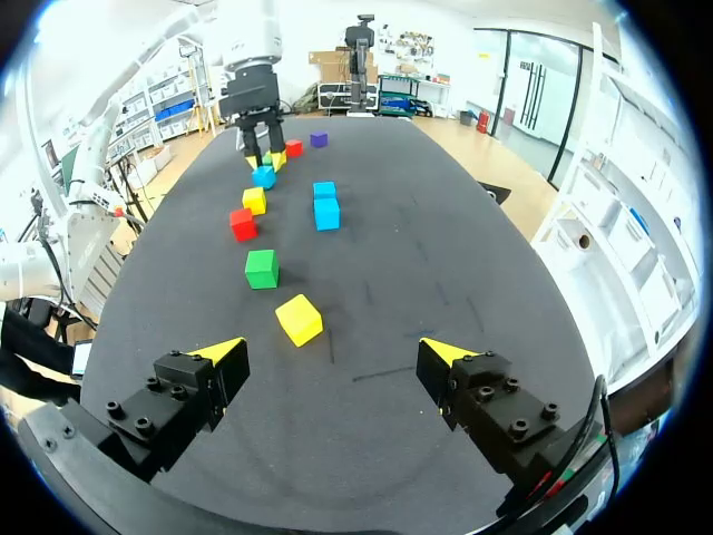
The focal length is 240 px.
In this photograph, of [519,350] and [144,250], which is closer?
[519,350]

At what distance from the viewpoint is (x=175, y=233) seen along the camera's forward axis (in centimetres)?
31.5

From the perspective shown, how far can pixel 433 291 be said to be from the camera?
246mm

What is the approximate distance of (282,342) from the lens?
208 millimetres

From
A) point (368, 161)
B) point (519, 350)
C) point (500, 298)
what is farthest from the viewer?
point (368, 161)

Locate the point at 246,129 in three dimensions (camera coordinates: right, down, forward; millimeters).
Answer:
(-162, -222, 334)

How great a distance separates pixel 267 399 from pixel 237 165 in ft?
1.555

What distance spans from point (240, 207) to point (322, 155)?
22.7 centimetres

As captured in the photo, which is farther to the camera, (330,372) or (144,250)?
(144,250)

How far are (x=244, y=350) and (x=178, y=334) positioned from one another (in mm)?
170

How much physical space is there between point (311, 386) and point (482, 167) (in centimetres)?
284.2

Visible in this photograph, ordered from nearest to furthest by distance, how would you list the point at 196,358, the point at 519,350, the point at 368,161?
the point at 196,358, the point at 519,350, the point at 368,161

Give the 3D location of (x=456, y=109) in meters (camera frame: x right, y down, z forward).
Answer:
(2.330, -3.059, 3.663)

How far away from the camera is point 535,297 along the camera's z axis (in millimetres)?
232

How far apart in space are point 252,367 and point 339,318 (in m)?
0.097

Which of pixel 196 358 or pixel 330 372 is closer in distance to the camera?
pixel 196 358

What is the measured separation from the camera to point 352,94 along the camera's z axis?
2222 millimetres

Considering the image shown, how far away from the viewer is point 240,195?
1.238 ft

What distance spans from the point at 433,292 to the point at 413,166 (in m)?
0.310

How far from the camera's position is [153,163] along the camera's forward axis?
2.246 m

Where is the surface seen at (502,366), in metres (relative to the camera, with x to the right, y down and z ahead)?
(0.055, 0.036, 0.061)

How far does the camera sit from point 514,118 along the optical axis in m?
2.785

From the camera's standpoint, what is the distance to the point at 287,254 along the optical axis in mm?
284
